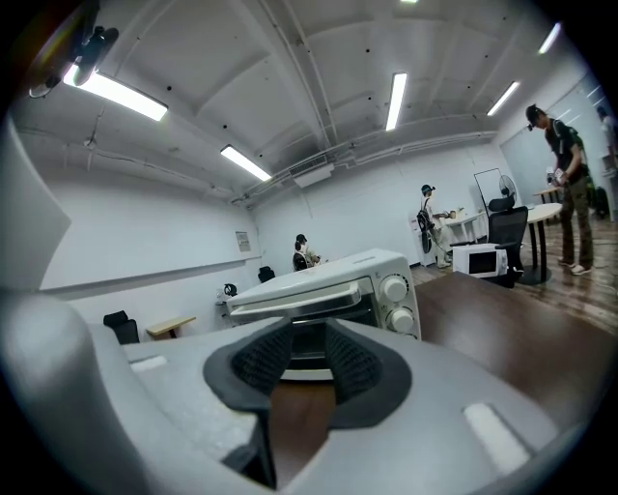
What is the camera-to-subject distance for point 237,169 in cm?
278.8

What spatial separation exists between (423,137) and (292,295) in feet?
15.041

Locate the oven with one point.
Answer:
(333, 290)

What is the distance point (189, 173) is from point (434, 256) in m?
5.435

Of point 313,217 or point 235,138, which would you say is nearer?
point 235,138

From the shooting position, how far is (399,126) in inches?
94.09

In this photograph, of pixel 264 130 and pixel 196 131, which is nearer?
pixel 196 131

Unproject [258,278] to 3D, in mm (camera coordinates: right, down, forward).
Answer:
(-1435, 849, 3832)

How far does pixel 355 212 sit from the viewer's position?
3443 mm

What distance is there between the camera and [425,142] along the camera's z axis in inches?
96.05

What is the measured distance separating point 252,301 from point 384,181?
12.826 feet

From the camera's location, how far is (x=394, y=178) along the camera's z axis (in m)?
3.112

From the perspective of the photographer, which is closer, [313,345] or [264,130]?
[313,345]

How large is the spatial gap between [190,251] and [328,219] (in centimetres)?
312.5

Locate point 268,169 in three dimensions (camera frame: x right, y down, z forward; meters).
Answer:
(-1.037, -1.950, 3.306)

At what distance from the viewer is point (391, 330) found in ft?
0.757

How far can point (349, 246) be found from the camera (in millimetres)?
3520

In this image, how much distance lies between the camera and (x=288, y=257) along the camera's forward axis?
4.029 meters
